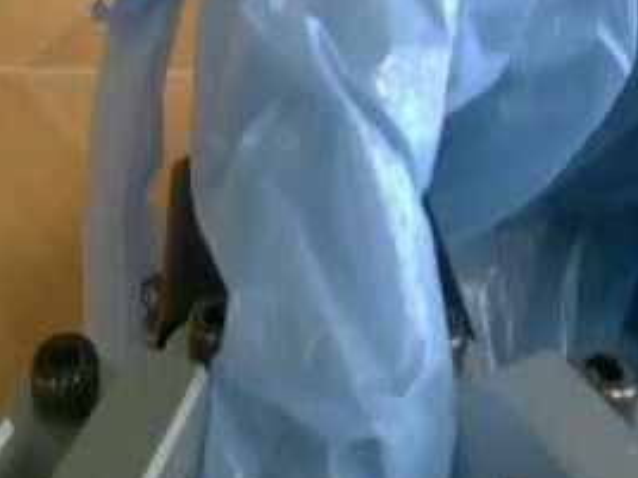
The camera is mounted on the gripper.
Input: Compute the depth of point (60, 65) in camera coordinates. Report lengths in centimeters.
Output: It's about 53.9cm away.
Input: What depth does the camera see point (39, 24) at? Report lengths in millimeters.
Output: Close to 548mm.
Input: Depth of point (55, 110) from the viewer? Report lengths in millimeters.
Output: Around 524mm.
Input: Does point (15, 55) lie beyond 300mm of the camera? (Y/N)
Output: Y
